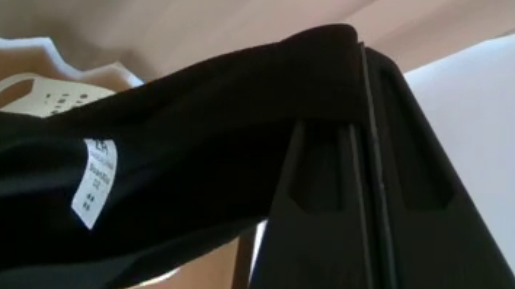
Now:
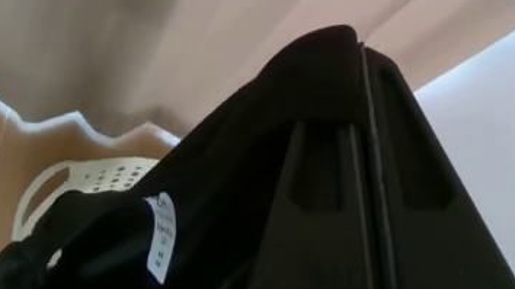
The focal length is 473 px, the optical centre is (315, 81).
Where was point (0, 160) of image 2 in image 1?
out of view
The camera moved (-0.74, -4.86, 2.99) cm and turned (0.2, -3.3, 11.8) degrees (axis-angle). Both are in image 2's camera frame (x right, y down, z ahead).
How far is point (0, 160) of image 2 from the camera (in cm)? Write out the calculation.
Match in image 1: out of view, so can't triangulate
Estimated depth ≈ 103.4 cm
